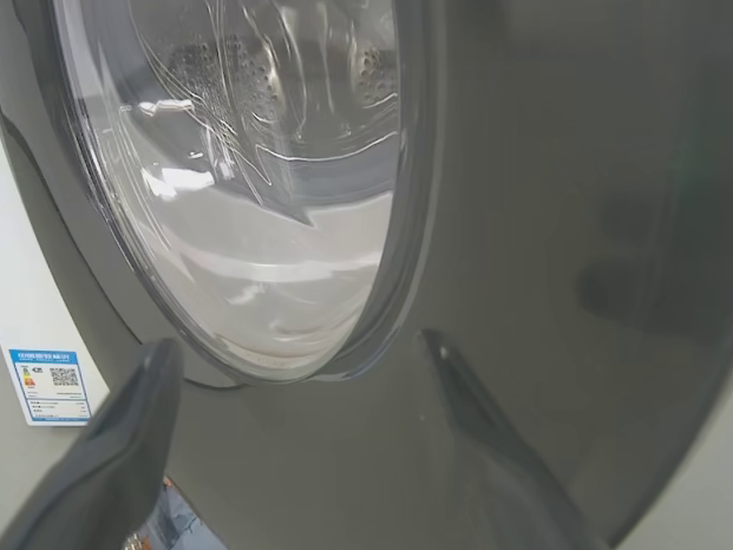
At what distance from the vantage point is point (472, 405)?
0.10 m

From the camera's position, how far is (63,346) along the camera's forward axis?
549 mm

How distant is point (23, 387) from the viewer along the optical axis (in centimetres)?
57.6

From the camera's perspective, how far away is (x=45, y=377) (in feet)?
1.87

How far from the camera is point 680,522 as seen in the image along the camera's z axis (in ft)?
2.14

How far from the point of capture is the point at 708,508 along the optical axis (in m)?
0.67
